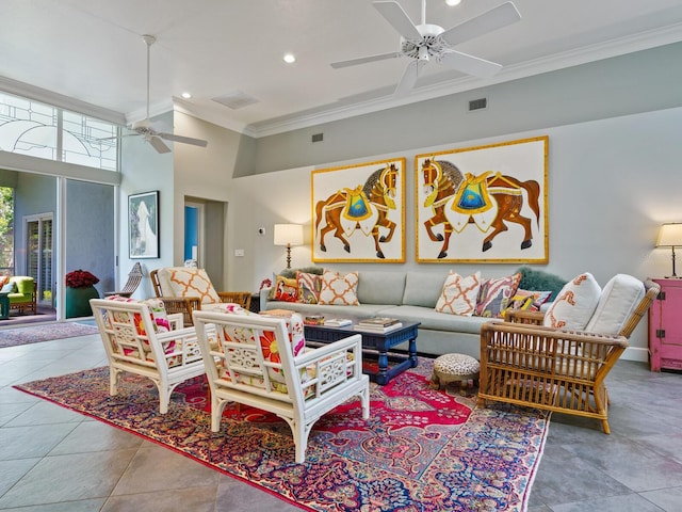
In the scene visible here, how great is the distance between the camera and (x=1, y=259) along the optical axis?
5.90 meters

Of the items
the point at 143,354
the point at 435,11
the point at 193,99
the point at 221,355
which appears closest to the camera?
the point at 221,355

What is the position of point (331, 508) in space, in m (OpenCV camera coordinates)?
(-0.04, 1.04, 1.60)

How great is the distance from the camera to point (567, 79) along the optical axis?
459cm

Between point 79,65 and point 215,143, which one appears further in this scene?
point 215,143

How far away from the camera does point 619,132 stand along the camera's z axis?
4.05m

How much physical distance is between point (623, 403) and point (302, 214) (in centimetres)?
470

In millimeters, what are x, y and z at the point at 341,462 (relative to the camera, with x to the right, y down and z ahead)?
(3, 1036, 1951)

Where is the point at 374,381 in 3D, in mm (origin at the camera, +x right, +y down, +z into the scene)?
(280, 1046, 3244)

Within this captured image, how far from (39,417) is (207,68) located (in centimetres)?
426

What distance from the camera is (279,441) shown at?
2.18m

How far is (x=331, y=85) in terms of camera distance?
546 cm

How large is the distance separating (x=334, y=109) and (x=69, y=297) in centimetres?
524

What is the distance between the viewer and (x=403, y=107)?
5727mm

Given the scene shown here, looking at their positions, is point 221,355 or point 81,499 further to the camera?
point 221,355

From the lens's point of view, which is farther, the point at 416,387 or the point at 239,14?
the point at 239,14

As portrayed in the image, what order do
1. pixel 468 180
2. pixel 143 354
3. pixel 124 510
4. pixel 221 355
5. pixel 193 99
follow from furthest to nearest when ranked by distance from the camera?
pixel 193 99
pixel 468 180
pixel 143 354
pixel 221 355
pixel 124 510

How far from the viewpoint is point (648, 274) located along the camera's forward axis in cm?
394

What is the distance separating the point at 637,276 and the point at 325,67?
426cm

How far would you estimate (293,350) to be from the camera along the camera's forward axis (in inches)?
76.7

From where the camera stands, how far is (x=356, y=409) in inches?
105

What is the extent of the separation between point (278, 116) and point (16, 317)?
5.29m

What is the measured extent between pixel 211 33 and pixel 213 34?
0.08 feet
